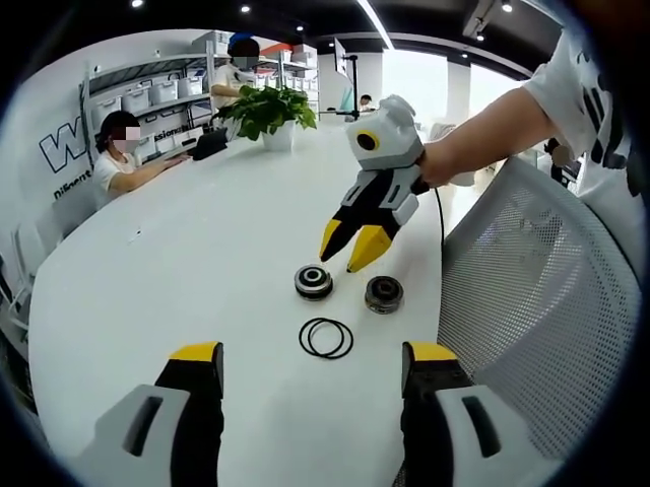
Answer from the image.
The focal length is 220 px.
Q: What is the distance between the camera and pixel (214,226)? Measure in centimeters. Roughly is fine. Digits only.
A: 37
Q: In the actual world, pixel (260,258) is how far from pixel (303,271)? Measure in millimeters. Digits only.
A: 83
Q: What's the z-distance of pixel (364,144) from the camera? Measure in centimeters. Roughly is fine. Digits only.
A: 22
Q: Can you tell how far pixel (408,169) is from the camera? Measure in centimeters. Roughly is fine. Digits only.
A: 21
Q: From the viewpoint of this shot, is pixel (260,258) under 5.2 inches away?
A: no
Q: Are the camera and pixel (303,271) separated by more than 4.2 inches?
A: yes
